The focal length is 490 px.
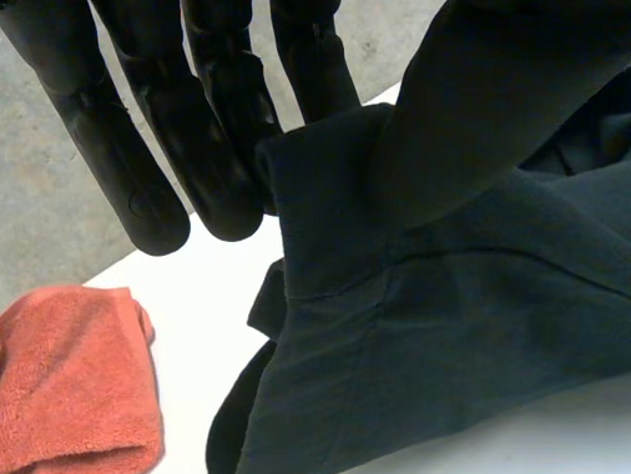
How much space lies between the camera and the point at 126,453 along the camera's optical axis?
0.291 meters

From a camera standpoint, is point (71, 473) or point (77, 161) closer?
point (71, 473)

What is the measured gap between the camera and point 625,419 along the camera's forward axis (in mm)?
216

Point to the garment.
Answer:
(447,341)

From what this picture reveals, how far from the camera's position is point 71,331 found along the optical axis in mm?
337

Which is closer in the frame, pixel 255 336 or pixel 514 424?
pixel 514 424

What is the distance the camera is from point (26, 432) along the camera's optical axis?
10.98 inches

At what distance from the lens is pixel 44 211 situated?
2.026 feet

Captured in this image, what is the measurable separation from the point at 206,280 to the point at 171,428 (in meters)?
0.189

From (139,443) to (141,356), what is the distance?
0.079 meters

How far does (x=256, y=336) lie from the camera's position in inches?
14.75

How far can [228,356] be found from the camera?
36.8 cm

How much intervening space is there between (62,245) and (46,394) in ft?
1.272

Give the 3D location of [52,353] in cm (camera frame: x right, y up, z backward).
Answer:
(-17.8, -7.9, -31.9)

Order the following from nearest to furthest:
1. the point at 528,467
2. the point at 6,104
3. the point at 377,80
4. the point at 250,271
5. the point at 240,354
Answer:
the point at 528,467, the point at 240,354, the point at 250,271, the point at 6,104, the point at 377,80

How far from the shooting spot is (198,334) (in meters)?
0.411

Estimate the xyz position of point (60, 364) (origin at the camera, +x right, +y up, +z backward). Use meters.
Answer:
(-0.175, -0.088, -0.322)

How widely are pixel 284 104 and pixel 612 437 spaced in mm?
620
